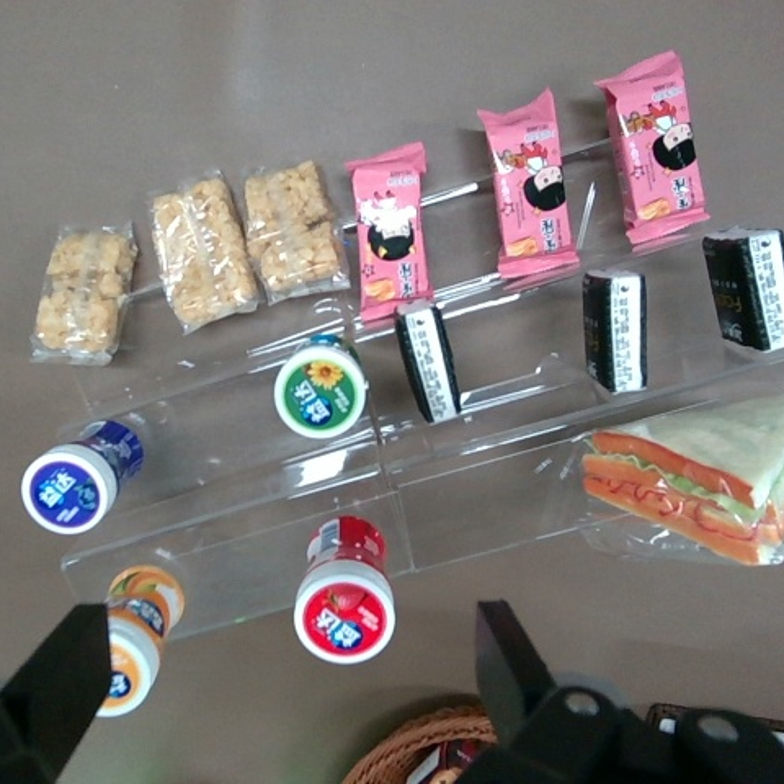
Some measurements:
fingertip-to-green gum distance (cm): 22.7
